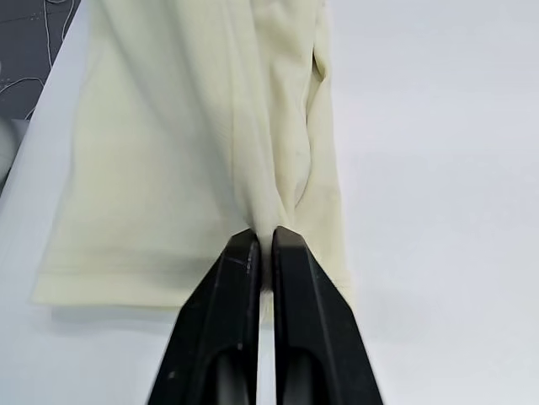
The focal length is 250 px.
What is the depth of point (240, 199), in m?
0.09
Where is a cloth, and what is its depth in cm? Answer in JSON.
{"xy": [210, 65], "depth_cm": 9.5}
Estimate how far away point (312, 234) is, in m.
0.13
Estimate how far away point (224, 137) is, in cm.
9.4
